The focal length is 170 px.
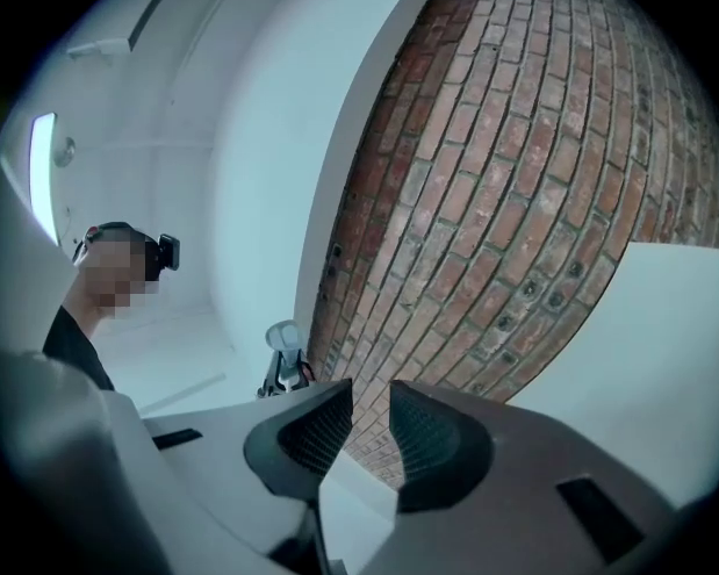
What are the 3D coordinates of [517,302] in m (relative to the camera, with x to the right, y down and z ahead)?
(0.334, 0.031, 0.294)

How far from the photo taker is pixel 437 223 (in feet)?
1.217

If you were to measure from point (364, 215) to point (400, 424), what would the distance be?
1.619ft

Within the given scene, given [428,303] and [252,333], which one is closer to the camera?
[428,303]

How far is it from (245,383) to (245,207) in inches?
57.72

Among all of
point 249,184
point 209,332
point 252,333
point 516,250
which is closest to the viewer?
point 516,250

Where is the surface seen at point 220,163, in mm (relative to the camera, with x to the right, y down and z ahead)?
(-955, -851, 871)

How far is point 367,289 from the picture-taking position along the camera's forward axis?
0.538m

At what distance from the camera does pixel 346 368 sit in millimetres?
688

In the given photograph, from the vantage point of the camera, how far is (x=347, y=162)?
0.404 m

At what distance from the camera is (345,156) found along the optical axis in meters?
0.388

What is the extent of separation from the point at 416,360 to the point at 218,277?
1528 millimetres

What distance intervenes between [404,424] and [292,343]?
25.7cm

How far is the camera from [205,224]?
136.4 cm

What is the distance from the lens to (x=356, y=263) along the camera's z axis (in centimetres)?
54.3

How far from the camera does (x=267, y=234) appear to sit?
0.559 m

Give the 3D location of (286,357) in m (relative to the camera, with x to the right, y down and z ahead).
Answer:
(-0.140, 0.132, 0.308)

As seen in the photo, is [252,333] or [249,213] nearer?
[249,213]

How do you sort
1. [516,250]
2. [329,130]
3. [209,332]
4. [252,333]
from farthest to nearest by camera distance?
[209,332] > [252,333] > [329,130] > [516,250]

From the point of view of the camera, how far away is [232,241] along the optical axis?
821mm

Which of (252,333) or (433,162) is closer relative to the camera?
(433,162)

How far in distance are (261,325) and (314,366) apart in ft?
1.100

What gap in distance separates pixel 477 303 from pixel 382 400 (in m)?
0.501
